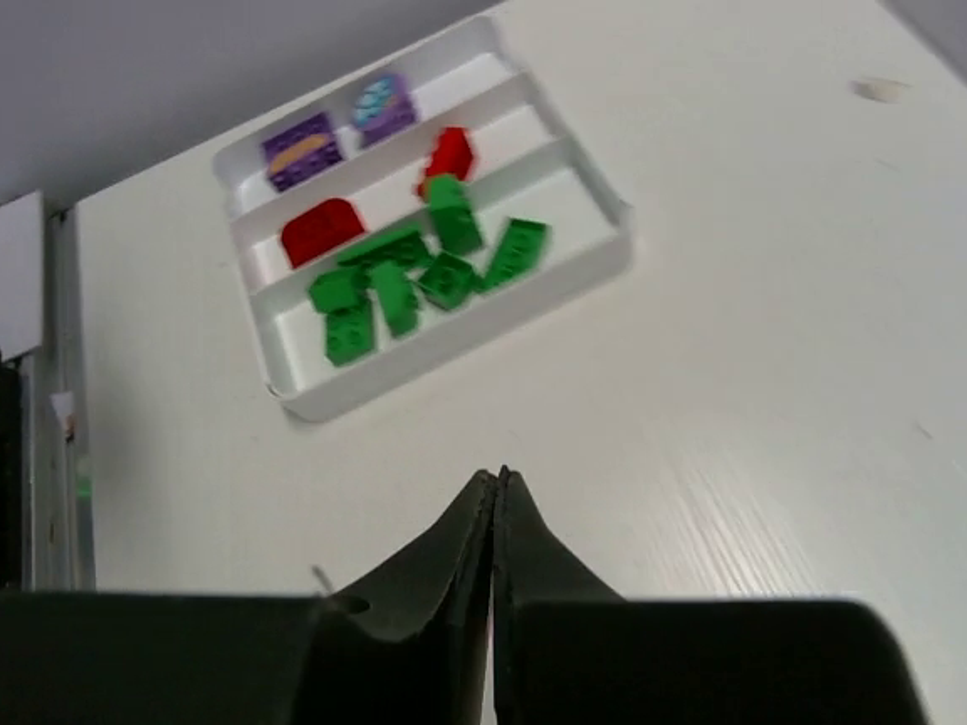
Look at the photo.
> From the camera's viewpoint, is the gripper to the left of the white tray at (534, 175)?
Yes
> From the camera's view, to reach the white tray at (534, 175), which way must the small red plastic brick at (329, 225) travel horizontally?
Right
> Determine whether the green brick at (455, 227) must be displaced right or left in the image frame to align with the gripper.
Right
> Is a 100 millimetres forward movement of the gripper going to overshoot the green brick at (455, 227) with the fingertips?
No
